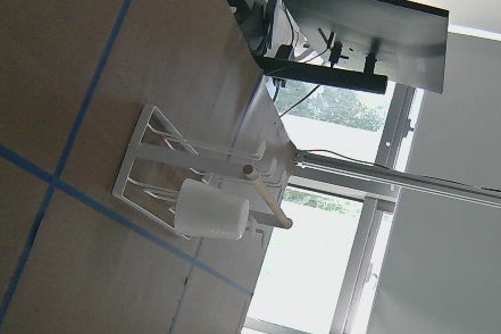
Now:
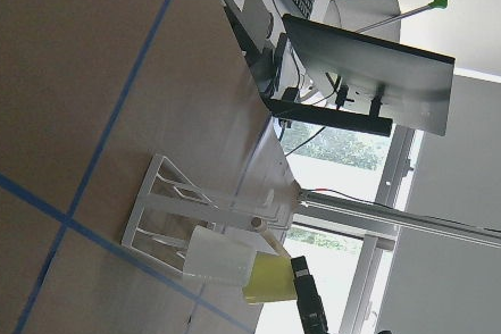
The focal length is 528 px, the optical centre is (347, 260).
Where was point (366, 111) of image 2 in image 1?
[360, 69]
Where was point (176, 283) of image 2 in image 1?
[170, 244]
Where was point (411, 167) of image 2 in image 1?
[411, 127]
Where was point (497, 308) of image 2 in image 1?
[496, 269]
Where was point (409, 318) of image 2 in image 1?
[409, 280]
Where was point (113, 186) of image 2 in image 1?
[100, 147]
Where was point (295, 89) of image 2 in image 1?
[289, 46]
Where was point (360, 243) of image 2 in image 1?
[360, 206]
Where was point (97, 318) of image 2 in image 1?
[90, 279]
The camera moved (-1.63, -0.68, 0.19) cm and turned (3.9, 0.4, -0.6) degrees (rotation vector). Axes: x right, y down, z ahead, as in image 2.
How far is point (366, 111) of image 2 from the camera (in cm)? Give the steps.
Same point in image 1: (360, 69)
Lens distortion: small
With the camera's turn undone = (360, 69) rotated by (-3.9, -0.4, 0.6) degrees = (358, 109)
Disparity in x = 358 − 366 = -8 px, too small to triangulate
Estimated depth ≈ 130.4 cm
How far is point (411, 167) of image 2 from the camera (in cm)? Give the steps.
Same point in image 1: (411, 127)
Lens distortion: small
With the camera's turn undone = (411, 127) rotated by (-3.9, -0.4, 0.6) degrees = (408, 165)
Disparity in x = 408 − 411 = -3 px, too small to triangulate
Estimated depth ≈ 294.9 cm
